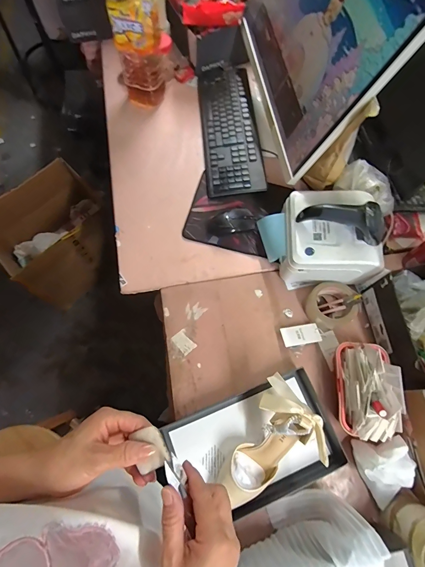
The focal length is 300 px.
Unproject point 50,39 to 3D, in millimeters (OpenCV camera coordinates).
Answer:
(-909, -1367, 1656)

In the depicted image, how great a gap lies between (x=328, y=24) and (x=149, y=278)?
60.7 cm

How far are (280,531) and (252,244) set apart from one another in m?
0.560

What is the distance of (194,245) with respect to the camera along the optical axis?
71.9 cm

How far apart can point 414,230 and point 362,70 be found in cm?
41.7

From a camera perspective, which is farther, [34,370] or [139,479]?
[34,370]

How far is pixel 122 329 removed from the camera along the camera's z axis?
1281mm

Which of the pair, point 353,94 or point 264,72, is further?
point 264,72

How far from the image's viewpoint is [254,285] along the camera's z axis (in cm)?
68.8

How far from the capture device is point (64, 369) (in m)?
1.263

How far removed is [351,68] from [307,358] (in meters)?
0.542

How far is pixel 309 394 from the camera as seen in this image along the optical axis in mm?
587

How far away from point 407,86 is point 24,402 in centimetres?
162.6

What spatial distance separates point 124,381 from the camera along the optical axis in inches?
50.38

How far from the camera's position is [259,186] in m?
0.735

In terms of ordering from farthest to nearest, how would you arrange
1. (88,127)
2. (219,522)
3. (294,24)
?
(88,127)
(294,24)
(219,522)

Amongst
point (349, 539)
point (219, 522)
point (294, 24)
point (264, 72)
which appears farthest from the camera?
point (264, 72)

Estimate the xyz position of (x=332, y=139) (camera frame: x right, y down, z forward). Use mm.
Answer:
(222, -268, 550)

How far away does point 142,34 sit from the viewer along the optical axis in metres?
0.704

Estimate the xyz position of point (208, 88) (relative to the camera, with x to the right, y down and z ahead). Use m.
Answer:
(-0.013, -0.582, 0.884)

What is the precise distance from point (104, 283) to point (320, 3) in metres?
1.107

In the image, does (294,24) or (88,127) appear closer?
(294,24)

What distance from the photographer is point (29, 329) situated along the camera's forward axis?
1.294 m
